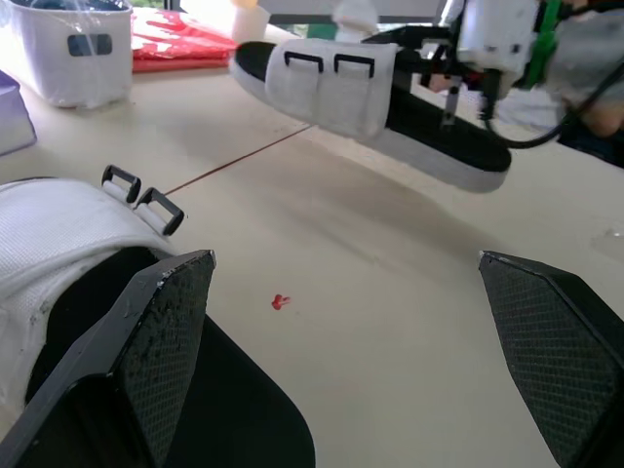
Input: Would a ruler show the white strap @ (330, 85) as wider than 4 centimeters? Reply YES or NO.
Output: YES
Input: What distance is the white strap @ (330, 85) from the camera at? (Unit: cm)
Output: About 29.5 centimeters
